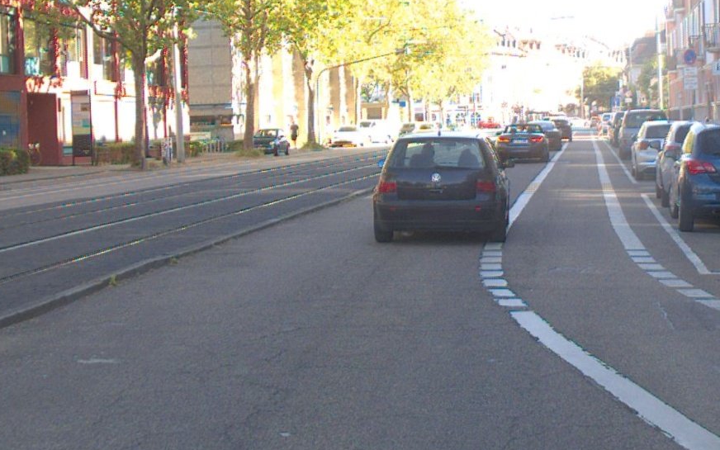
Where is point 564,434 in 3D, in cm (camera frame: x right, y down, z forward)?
(101, 99, 662)

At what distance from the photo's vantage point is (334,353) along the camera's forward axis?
887cm

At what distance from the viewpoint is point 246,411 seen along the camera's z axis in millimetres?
7263

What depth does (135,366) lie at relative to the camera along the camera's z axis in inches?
336

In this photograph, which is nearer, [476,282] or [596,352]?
[596,352]

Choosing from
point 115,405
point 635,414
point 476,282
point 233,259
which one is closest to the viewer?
point 635,414

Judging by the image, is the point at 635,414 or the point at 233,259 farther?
the point at 233,259

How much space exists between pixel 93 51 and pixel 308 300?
175 ft

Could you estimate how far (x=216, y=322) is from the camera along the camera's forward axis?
34.1 ft

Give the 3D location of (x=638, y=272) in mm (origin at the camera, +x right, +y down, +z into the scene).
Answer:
(2807, 454, 13324)

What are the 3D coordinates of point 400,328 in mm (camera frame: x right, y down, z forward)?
(308, 724, 9950)

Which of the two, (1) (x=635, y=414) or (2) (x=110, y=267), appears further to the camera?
(2) (x=110, y=267)

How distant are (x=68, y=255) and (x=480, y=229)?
4.80 m

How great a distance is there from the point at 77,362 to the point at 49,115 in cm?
5188

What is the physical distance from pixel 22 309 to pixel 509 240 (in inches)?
295

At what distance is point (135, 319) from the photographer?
419 inches

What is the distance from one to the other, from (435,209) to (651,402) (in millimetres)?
8838

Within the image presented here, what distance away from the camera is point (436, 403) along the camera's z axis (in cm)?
731

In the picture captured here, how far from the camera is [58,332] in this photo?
10.1 meters

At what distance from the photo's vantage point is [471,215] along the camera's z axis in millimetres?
16126

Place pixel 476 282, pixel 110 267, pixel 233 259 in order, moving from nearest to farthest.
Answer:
pixel 476 282, pixel 110 267, pixel 233 259

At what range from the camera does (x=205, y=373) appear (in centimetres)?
825

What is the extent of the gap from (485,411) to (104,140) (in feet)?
195
